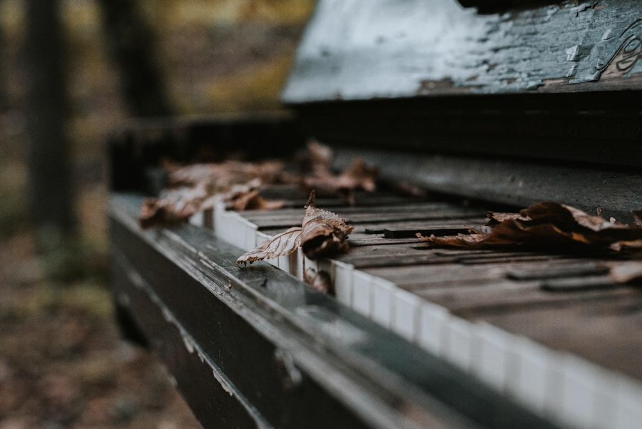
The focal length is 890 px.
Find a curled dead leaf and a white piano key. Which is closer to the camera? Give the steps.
Curled dead leaf: pixel (305, 237), depth ≈ 38.5 cm
White piano key: pixel (530, 373), depth ≈ 28.8 cm
Comparison: 28.8 < 38.5
Answer: white piano key
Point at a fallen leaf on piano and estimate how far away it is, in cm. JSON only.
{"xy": [210, 189], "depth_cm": 55.7}
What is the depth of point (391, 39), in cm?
60.8
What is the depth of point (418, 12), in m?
0.59
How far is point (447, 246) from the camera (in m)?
0.40
